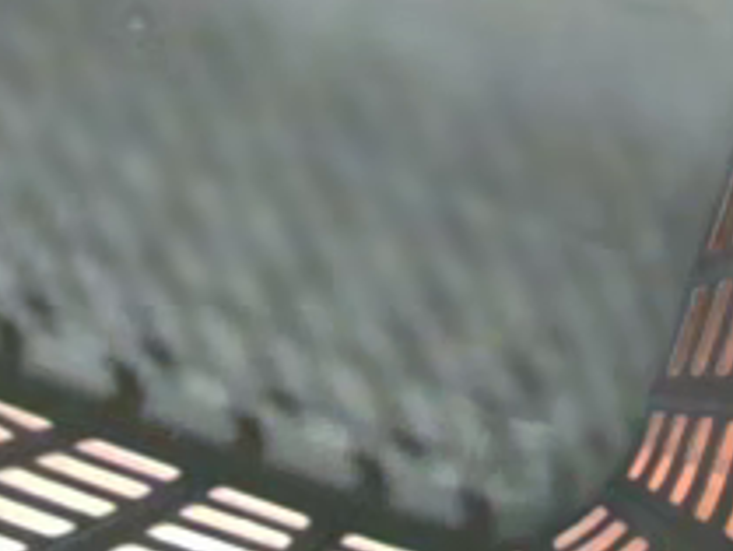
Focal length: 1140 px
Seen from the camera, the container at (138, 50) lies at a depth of 341 millimeters.
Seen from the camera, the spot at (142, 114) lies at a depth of 338 millimeters.
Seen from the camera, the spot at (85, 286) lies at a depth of 333 millimeters.
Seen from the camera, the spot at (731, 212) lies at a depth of 290 millimeters.
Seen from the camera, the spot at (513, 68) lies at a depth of 327 millimeters.
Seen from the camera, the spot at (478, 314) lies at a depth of 318 millimeters.
